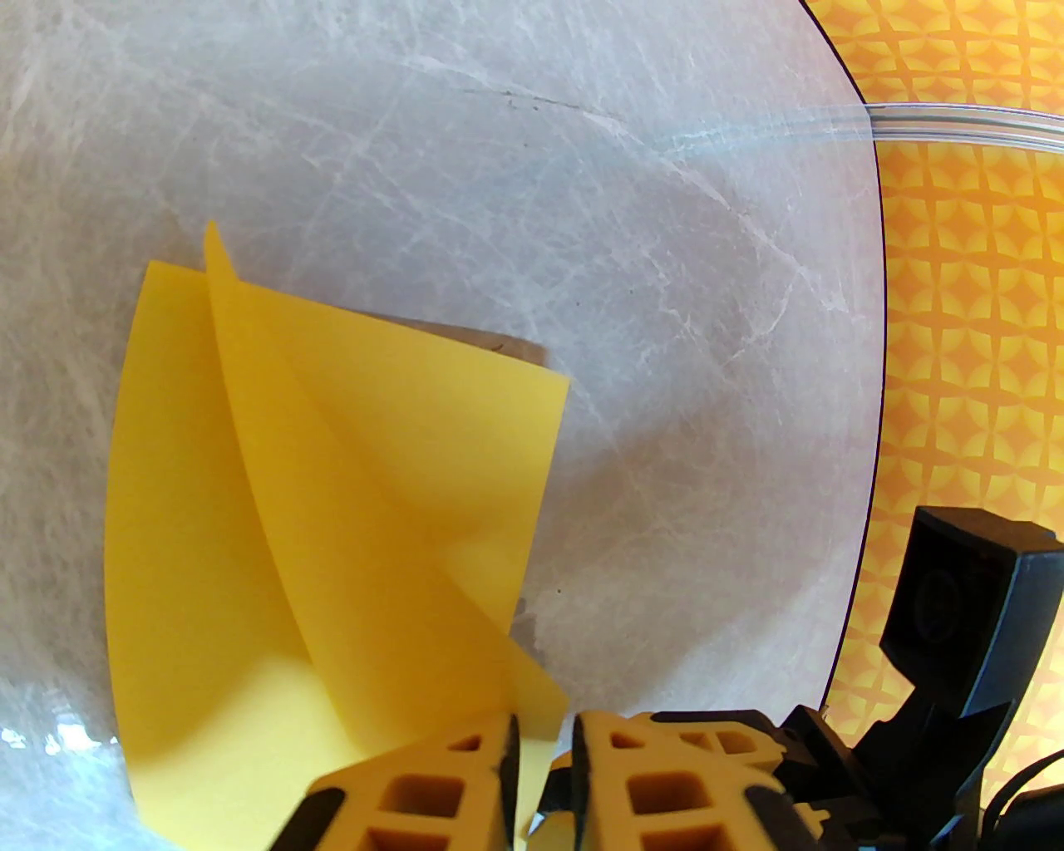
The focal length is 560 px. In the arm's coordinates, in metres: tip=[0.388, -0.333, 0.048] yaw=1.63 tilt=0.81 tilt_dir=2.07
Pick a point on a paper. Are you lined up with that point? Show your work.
Paper: pixel (327, 485)
Going straight down, the gripper lands at: (477, 691)
Error right in the image ≈ -0.019 m
Error up in the image ≈ 0.039 m
Image right, in the arm's axes = (cos(yaw), sin(yaw)) = (cos(1.63), sin(1.63)) = (-0.059, 0.998)
Image up, in the arm's axes = (-sin(yaw), cos(yaw)) = (-0.998, -0.059)
Move = error right * image right + error up * image up = -0.019 * (-0.059, 0.998) + 0.039 * (-0.998, -0.059) = (-0.038, -0.021) m
New position = tip + move = (0.388, -0.333) + (-0.038, -0.021) = (0.350, -0.354) m
Length of the move = sqrt((-0.038)^2 + (-0.021)^2) = 0.043 m
Lined up (within 0.02 m)? 0.043 >= 0.02, so no
